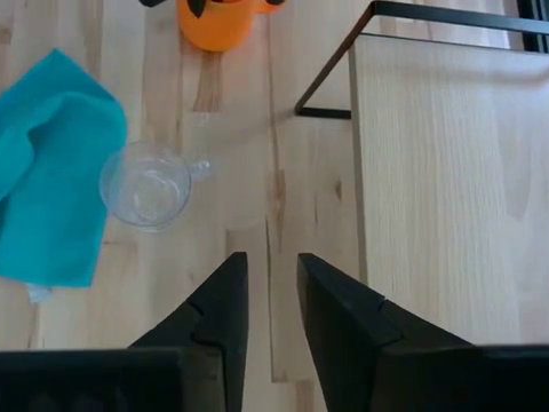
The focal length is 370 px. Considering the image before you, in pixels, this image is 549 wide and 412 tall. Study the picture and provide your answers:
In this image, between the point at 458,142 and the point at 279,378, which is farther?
the point at 279,378

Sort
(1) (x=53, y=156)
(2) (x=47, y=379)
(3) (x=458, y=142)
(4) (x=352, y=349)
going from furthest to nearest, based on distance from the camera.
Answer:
1. (1) (x=53, y=156)
2. (3) (x=458, y=142)
3. (4) (x=352, y=349)
4. (2) (x=47, y=379)

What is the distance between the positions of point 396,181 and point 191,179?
211 millimetres

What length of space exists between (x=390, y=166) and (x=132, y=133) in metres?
0.263

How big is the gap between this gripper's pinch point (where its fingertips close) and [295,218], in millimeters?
302

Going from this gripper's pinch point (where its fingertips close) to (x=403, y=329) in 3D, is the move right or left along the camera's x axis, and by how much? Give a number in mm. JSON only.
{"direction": "right", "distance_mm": 20}

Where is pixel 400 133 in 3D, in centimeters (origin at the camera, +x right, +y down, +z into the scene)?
(9.3, -5.4, 28.3)

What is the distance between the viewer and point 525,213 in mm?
296

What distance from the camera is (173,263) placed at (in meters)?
0.374

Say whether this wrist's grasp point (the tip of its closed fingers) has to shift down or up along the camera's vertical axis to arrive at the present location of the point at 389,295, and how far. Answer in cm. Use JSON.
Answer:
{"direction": "down", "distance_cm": 4.3}

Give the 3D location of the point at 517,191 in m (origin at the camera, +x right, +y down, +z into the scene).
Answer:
(0.185, -0.011, 0.297)

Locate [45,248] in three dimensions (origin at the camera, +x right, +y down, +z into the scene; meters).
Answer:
(-0.221, 0.041, 0.341)

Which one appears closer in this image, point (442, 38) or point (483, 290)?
point (483, 290)

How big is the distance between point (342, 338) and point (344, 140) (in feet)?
1.256

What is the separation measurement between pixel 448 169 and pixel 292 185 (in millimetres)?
170

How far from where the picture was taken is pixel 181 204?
0.384 meters

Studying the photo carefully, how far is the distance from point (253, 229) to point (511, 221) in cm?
22.8

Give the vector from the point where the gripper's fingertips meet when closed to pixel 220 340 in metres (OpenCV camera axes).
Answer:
(-0.011, 0.003, -0.051)

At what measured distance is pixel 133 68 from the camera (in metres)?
0.395

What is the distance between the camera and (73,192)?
357 mm

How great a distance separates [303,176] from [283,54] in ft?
0.487

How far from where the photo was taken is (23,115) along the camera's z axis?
0.330 m

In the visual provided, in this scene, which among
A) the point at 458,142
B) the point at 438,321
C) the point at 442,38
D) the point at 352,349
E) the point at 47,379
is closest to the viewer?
the point at 47,379

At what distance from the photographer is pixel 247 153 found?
0.410m

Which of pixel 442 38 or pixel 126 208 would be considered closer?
pixel 126 208

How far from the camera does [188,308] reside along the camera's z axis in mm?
69

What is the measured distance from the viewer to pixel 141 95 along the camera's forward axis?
0.393m
